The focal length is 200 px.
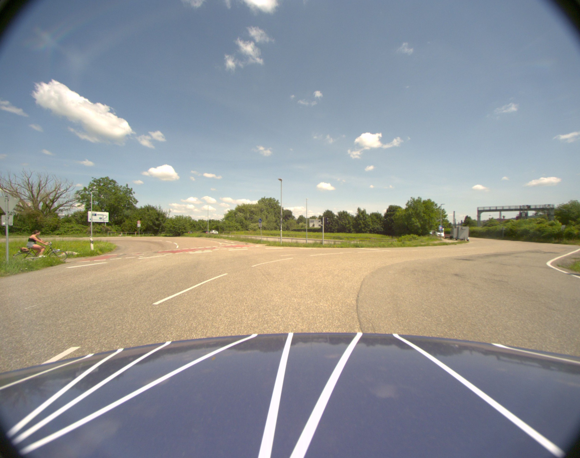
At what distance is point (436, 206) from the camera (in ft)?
179

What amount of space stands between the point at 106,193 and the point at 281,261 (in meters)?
62.6

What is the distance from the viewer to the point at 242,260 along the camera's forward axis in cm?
1113

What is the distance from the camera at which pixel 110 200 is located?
2005 inches

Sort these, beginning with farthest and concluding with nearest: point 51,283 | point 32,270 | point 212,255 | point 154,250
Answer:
point 154,250
point 212,255
point 32,270
point 51,283

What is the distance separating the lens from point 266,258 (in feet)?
38.3

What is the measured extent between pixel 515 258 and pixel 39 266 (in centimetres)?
2507

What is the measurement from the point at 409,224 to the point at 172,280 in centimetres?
5240

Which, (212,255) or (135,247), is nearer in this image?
(212,255)

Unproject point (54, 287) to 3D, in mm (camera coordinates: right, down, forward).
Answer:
(-7572, 1792, 6513)

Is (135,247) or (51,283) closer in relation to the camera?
(51,283)

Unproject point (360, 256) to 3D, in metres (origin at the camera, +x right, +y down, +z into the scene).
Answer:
(4.28, 1.53, 12.50)

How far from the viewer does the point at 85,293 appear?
18.9 ft

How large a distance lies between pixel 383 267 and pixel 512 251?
54.1 feet

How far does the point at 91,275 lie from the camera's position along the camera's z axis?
813 centimetres

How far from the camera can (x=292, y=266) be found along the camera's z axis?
8878 mm

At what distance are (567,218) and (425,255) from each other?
295ft

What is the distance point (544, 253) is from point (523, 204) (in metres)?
66.7

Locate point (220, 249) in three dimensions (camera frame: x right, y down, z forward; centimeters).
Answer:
(-614, 156, 1771)

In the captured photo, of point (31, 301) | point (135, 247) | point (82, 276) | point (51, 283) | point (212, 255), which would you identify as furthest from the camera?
point (135, 247)

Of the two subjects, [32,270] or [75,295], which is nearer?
[75,295]

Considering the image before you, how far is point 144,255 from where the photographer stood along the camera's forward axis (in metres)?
14.5

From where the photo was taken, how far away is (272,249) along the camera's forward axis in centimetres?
1716
